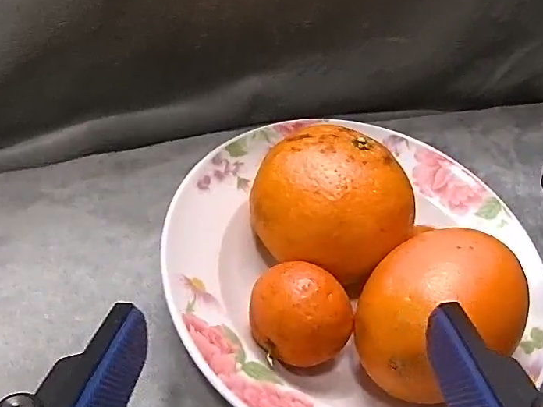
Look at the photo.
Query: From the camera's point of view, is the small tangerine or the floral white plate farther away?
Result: the floral white plate
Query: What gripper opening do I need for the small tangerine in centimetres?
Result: ~4.1 cm
